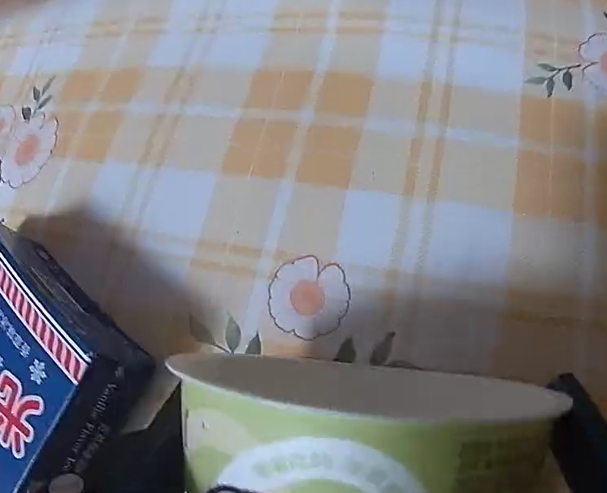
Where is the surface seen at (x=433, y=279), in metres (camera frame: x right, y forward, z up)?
(0.040, 0.152, -0.010)

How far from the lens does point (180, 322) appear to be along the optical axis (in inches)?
6.55

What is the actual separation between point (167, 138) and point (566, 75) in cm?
15.7

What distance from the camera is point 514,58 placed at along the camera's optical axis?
0.559ft

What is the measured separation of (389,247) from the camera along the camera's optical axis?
159 millimetres

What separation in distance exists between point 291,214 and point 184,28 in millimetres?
111

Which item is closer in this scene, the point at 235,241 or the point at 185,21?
the point at 235,241

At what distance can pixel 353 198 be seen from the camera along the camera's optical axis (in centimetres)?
16.7

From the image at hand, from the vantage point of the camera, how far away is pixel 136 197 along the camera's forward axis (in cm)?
18.7

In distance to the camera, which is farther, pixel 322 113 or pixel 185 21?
pixel 185 21

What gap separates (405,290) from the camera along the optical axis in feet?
0.502

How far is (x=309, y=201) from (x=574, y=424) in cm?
11.1

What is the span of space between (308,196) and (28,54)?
199 mm

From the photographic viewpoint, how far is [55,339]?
131mm

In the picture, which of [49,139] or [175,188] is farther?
[49,139]

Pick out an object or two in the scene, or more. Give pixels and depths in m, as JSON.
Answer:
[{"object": "blue box", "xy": [19, 369], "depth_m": 0.131}]

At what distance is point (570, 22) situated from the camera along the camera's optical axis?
0.168 m

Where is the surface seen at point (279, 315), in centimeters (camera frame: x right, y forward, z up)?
(-0.8, 16.0, -2.2)
